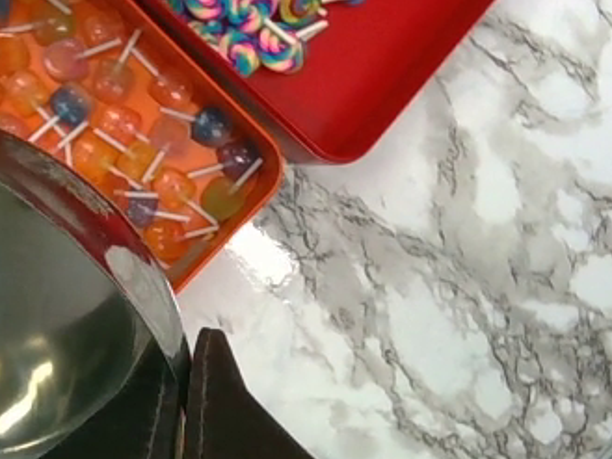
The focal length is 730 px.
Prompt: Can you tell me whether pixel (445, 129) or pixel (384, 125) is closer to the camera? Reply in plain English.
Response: Comparing pixel (445, 129) with pixel (384, 125), the nearer to the camera is pixel (384, 125).

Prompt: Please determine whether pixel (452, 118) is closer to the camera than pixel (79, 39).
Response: no

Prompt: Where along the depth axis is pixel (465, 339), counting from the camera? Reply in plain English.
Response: The photo places pixel (465, 339) at a depth of 0.462 meters.

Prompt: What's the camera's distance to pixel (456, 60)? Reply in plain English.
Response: Pixel (456, 60) has a depth from the camera of 0.447 meters.

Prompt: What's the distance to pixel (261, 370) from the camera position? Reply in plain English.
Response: From the viewpoint of this photo, pixel (261, 370) is 0.426 meters away.

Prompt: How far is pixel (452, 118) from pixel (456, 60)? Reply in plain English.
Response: Pixel (452, 118) and pixel (456, 60) are 0.034 meters apart.

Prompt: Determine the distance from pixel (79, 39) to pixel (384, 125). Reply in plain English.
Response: The vector from pixel (79, 39) to pixel (384, 125) has a length of 0.165 meters.

